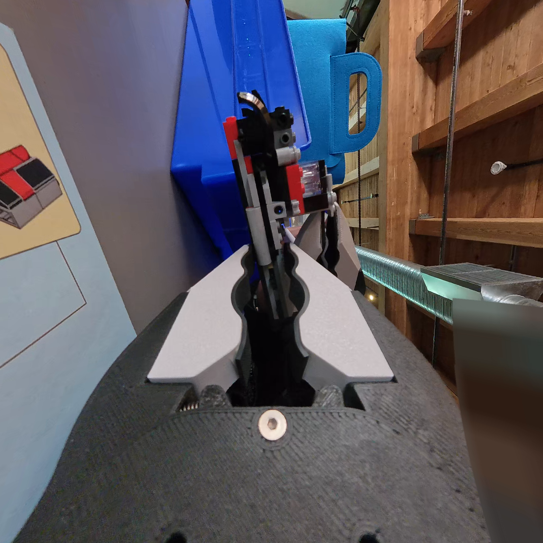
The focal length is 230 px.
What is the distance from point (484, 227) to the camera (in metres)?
2.427

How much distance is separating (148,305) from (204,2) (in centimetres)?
34.5

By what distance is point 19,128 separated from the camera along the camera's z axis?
2.56 inches

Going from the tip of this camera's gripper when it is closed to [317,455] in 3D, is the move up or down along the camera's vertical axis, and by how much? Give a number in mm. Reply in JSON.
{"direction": "down", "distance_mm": 53}

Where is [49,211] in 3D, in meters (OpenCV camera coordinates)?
(-0.070, -0.019, 0.071)

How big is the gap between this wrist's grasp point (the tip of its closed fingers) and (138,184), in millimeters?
84

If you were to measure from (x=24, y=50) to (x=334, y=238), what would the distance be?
154mm

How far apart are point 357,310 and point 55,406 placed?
3.98 inches

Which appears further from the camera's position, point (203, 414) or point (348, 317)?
point (348, 317)

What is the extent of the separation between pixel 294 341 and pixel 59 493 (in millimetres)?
62

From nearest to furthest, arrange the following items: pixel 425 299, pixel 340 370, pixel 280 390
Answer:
pixel 340 370 < pixel 280 390 < pixel 425 299

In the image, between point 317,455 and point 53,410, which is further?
point 53,410

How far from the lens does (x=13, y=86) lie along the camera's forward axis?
0.211 feet

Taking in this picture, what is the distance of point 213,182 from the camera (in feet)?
0.516

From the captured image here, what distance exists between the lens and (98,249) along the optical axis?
0.295 feet

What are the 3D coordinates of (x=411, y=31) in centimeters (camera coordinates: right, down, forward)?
(192.5, -331.4, 314.2)

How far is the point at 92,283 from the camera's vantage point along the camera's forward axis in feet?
0.281

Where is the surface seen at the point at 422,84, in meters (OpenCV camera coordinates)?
(2.180, -2.695, 3.292)

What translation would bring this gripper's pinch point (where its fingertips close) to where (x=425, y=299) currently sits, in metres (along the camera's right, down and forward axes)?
(1.696, 0.326, 2.358)

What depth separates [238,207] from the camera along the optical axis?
0.183 m

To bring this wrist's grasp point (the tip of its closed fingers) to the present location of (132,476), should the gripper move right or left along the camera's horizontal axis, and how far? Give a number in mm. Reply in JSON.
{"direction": "left", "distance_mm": 27}

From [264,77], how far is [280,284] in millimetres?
173

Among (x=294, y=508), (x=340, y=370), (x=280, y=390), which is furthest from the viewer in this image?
(x=280, y=390)

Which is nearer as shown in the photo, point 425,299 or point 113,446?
point 113,446

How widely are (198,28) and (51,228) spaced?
0.289 m

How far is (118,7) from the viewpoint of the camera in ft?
0.398

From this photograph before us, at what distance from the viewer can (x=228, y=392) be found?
158 millimetres
